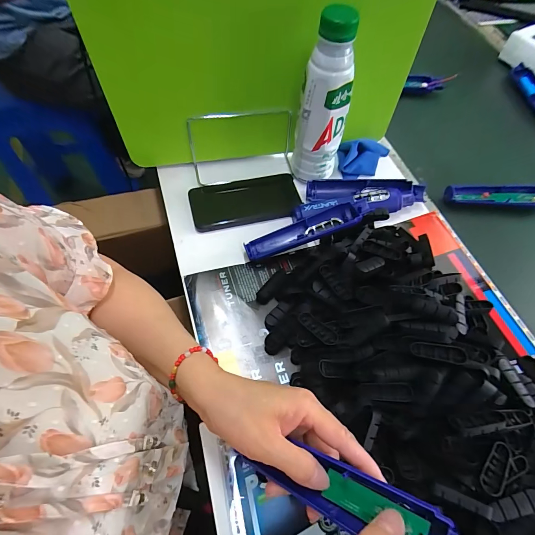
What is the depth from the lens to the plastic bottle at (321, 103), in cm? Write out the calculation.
Edges: (342, 4), (311, 181)
Actual span across the view ≈ 23.0 cm
Span in the image = sqrt((342 - 311)^2 + (181 - 4)^2) = 180 px
Focal length ≈ 310 px
Depth = focal length * actual span / span in the image = 310 * 23.0 / 180 = 39.6 cm
